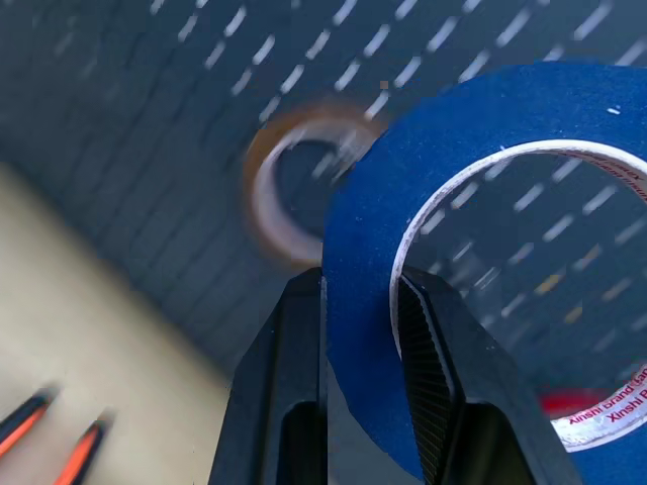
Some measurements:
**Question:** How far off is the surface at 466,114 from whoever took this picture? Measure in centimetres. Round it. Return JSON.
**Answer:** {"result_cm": 9}

